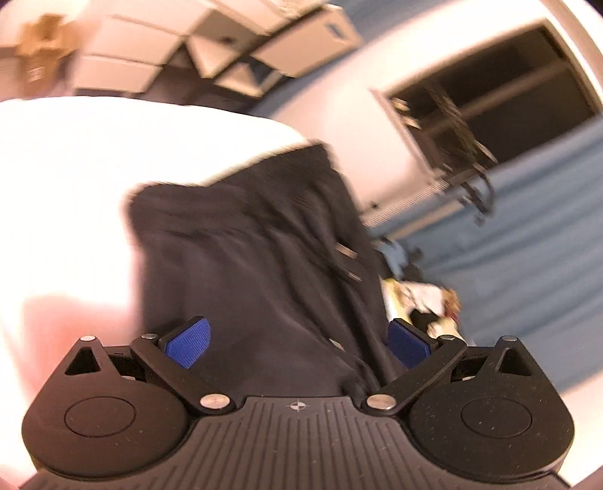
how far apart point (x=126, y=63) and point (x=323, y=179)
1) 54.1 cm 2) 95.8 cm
2)

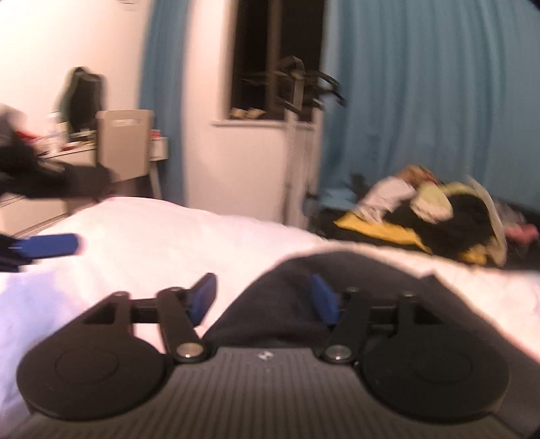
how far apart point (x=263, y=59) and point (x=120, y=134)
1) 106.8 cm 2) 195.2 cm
1)

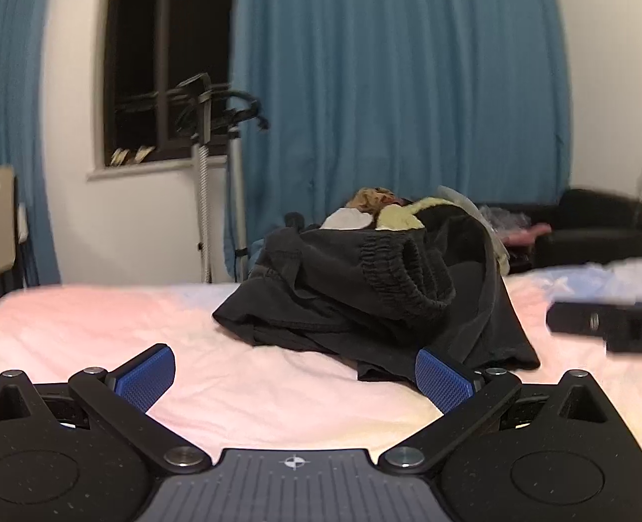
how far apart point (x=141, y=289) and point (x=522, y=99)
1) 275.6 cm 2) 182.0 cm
2)

